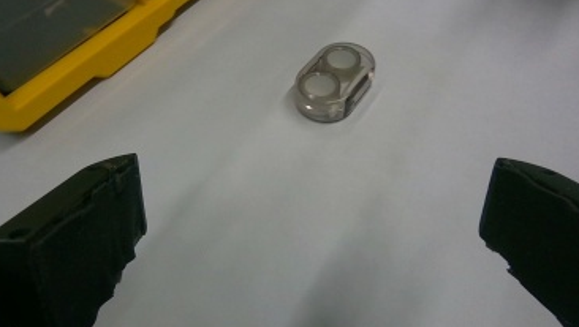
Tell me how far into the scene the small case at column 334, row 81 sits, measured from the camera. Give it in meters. 0.223 m.
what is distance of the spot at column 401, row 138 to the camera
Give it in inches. 8.7 in.
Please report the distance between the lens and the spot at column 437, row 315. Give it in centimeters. 16.5 cm.
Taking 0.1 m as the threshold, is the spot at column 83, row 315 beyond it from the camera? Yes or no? No.
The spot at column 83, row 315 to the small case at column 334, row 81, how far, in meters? 0.191 m.
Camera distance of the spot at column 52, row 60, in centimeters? 22.3 cm.
